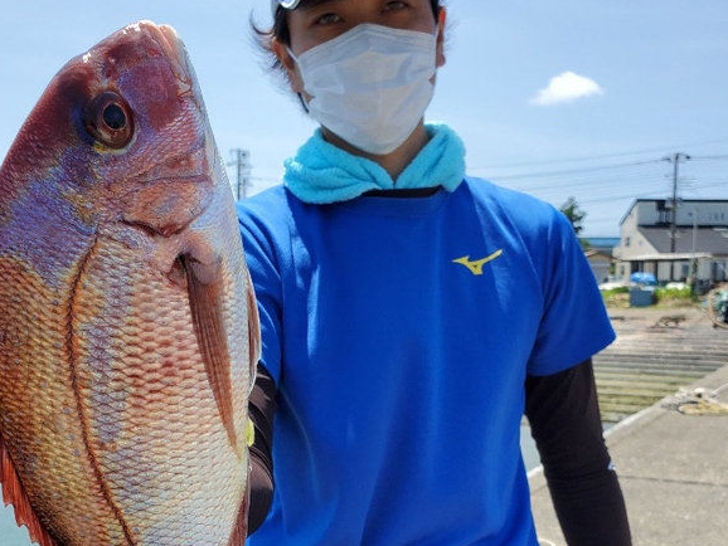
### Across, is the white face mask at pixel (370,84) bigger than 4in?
yes

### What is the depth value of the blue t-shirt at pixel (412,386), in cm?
131cm

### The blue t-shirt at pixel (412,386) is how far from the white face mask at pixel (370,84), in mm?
399mm

